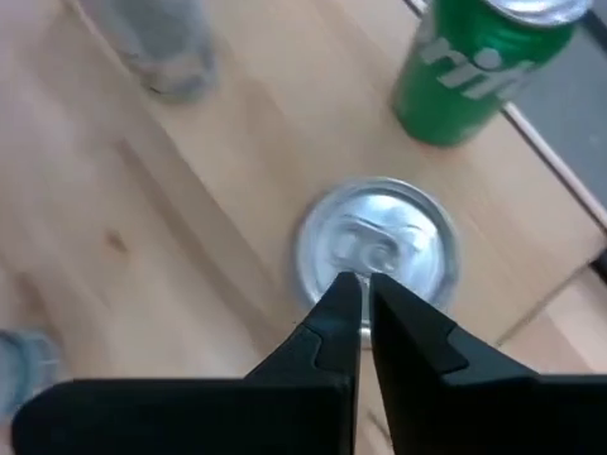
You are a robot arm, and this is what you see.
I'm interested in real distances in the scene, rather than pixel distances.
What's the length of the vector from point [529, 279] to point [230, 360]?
208 mm.

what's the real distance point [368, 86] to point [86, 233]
228 mm.

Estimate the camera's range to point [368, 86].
278 mm.

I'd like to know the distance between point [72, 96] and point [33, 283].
144 mm.

